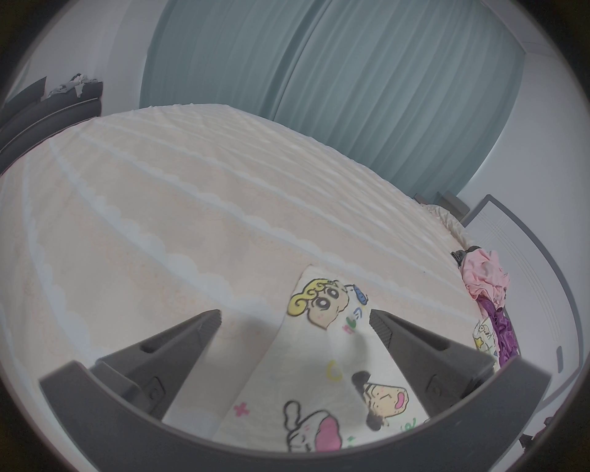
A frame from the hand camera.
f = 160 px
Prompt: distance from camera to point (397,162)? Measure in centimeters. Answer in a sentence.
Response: The distance between the lens and point (397,162) is 101.1 cm.

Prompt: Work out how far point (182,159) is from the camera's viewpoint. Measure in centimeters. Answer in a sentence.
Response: Along the camera's viewing axis, point (182,159) is 18.2 cm out.

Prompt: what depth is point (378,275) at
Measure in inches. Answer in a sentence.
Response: The estimated depth of point (378,275) from the camera is 6.8 in.

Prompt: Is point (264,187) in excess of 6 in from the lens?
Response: Yes

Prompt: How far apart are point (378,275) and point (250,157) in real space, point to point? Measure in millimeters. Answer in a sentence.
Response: The distance from point (378,275) to point (250,157) is 278 mm.

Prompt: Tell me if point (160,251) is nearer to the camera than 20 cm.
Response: Yes

